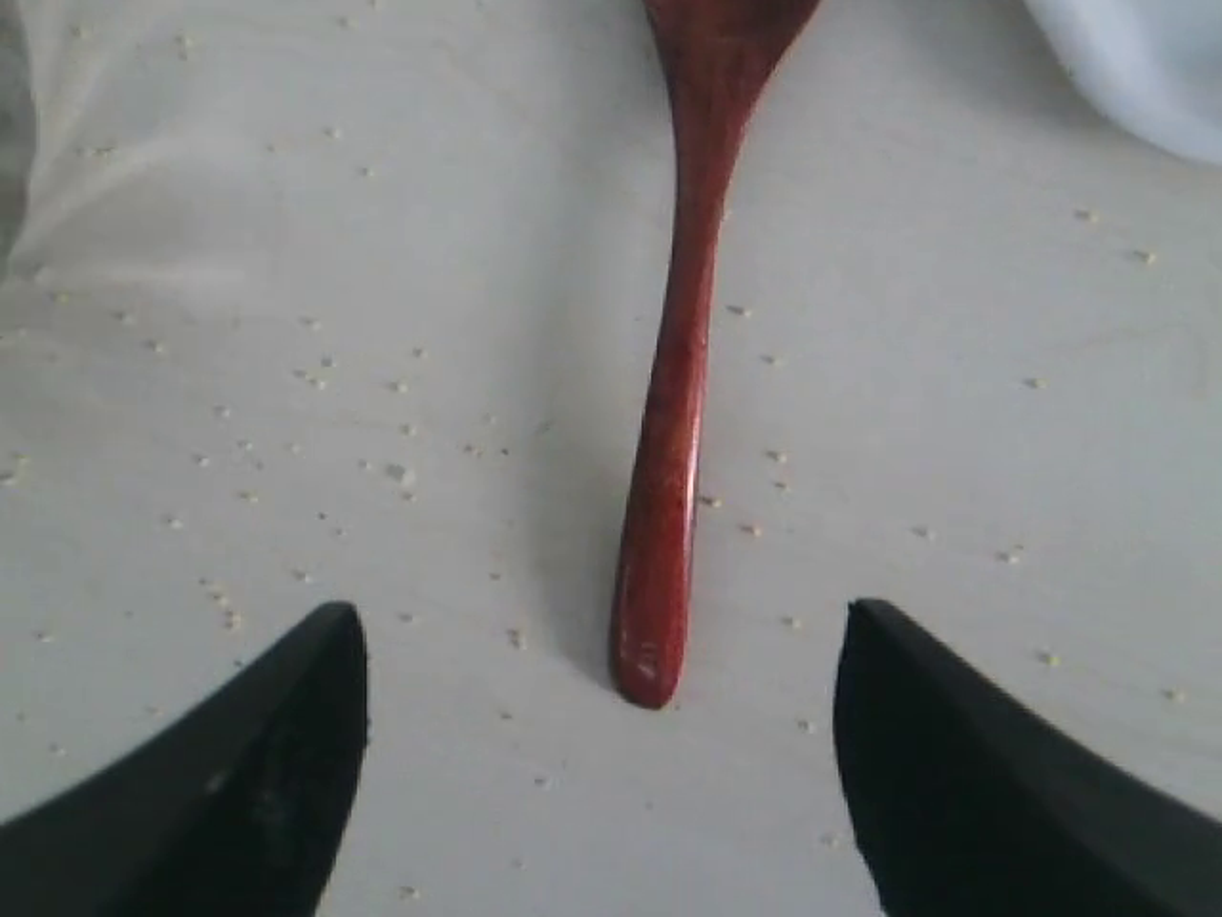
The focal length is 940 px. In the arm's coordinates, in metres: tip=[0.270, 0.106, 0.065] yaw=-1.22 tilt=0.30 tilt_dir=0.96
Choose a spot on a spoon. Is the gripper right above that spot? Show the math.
Spoon: pixel (718, 46)
Spot straight below the gripper: (659, 543)
Gap right in the picture: about 0.009 m
Gap up in the picture: about 0.095 m
Picture right, in the arm's axes = (cos(yaw), sin(yaw)) = (cos(-1.22), sin(-1.22)) = (0.344, -0.939)
Picture up, in the arm's axes = (-sin(yaw), cos(yaw)) = (0.939, 0.344)
Move = gap right * picture right + gap up * picture up = 0.009 * (0.344, -0.939) + 0.095 * (0.939, 0.344) = (0.092, 0.024) m
Goal = tip + move = (0.270, 0.106) + (0.092, 0.024) = (0.362, 0.130) m
Length of the move = sqrt(0.092^2 + 0.024^2) = 0.095 m
Lined up (within 0.02 m)? 0.095 >= 0.02, so no
